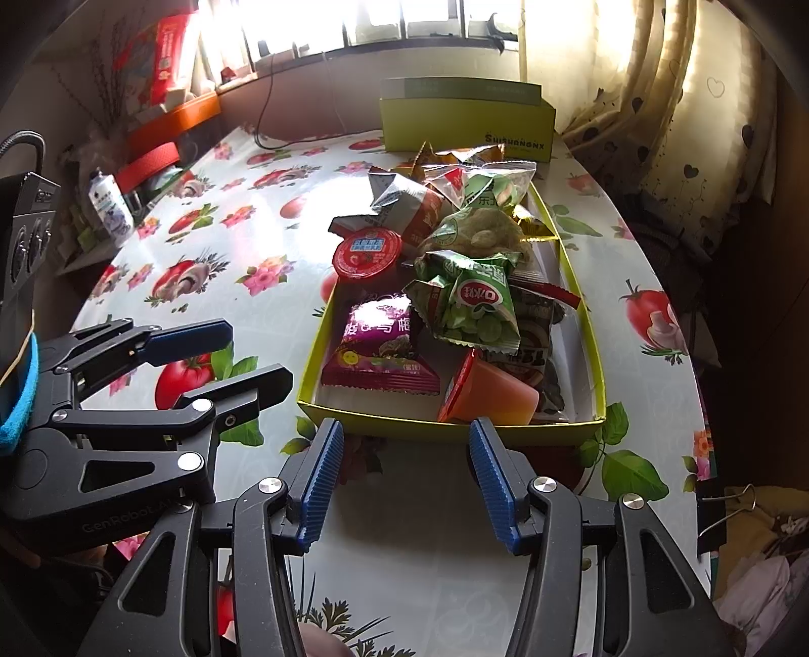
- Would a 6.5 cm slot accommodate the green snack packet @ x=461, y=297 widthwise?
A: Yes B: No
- A
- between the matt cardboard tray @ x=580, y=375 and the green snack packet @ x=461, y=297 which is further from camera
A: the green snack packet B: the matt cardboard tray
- B
